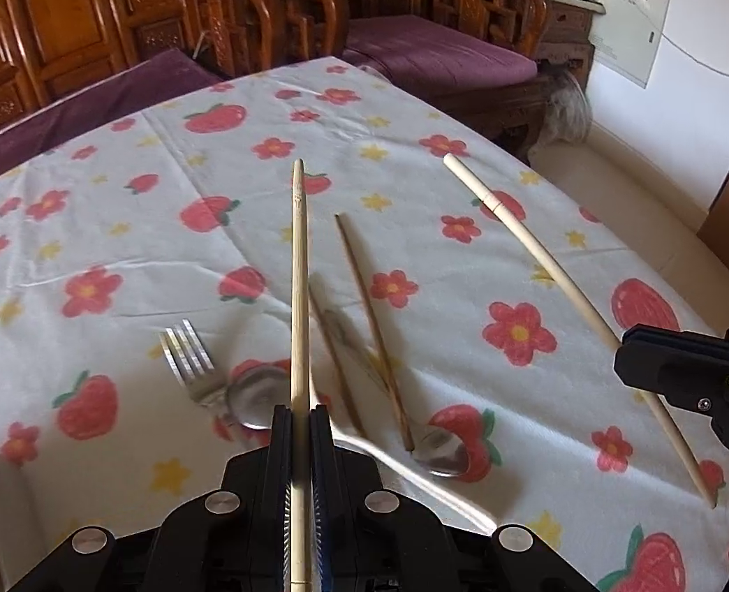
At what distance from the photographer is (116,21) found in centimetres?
82.0

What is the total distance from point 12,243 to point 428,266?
407 mm

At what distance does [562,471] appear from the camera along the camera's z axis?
0.762 feet

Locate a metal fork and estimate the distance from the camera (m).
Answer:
(188, 361), 0.264 m

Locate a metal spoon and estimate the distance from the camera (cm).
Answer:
[255,396], 25.1 cm

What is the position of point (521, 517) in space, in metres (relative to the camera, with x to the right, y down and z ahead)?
(0.095, 0.125, 0.214)

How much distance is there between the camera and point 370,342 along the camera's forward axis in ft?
0.935

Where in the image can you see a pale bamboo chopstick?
[299,269]

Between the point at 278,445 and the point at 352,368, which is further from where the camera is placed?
the point at 352,368

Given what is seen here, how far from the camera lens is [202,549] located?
61mm

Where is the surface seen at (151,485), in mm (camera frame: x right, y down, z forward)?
(-120, 110, 208)

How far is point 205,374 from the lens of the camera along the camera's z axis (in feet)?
0.848

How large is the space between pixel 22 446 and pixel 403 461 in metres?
0.251

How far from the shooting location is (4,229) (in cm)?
34.1

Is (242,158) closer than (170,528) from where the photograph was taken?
No

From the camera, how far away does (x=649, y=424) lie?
9.99 inches

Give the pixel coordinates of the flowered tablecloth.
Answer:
(22,255)

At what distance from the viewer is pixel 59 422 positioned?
0.730 ft

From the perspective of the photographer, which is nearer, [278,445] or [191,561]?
[191,561]

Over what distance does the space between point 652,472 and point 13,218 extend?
2.080ft

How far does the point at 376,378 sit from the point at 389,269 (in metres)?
0.094
